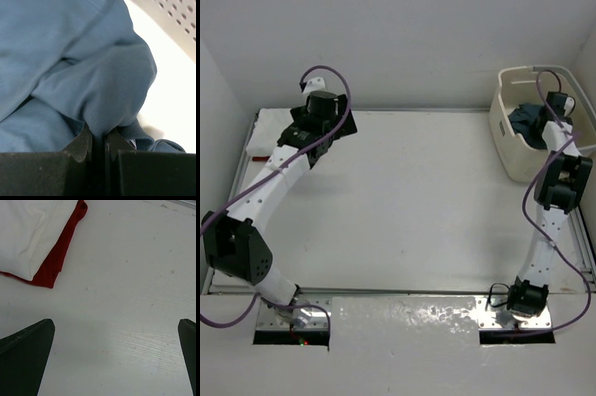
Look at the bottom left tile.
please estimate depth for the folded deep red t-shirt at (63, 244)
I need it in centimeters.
About 40.3 cm.
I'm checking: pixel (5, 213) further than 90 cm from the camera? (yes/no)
No.
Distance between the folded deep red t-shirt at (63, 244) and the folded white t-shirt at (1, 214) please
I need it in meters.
About 0.107 m.
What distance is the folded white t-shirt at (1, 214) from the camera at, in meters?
Depth: 0.351 m.
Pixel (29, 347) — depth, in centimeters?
Pixel (29, 347) sits about 11.8 cm away.
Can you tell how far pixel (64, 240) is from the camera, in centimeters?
40.4 cm, roughly.
